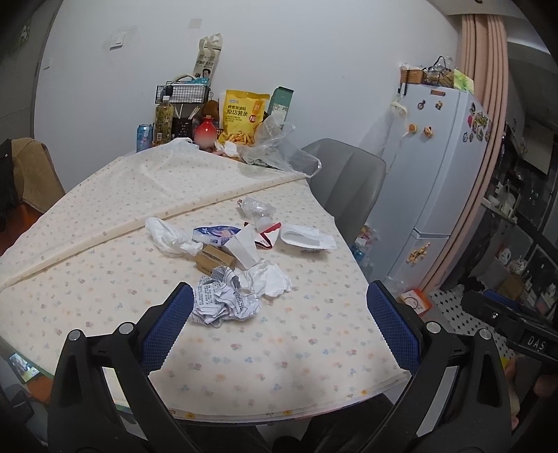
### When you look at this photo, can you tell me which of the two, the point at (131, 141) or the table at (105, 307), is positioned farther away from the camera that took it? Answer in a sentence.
It would be the point at (131, 141).

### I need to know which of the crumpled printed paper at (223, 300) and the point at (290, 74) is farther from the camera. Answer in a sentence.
The point at (290, 74) is further away.

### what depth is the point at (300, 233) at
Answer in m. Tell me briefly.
0.343 metres.

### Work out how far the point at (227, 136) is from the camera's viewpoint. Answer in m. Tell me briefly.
0.895 metres from the camera.

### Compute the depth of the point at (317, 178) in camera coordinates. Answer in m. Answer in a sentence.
Its depth is about 0.993 metres.

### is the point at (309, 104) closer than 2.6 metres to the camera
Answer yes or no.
yes

